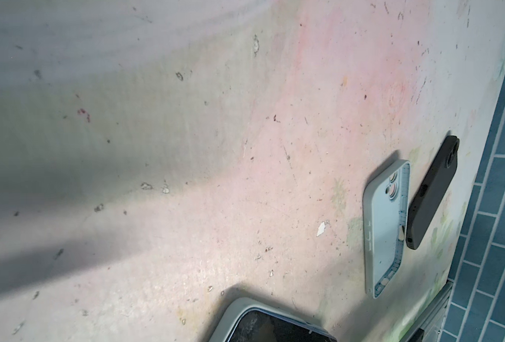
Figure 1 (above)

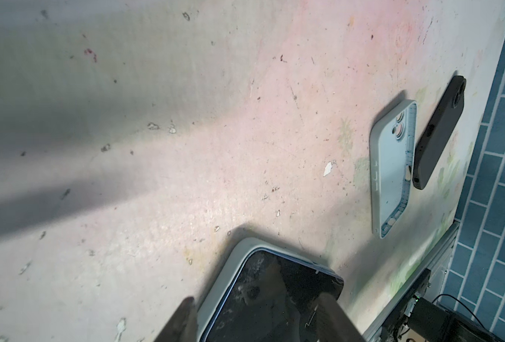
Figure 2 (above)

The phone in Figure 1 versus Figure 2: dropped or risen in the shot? Dropped
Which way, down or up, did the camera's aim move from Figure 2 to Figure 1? Up
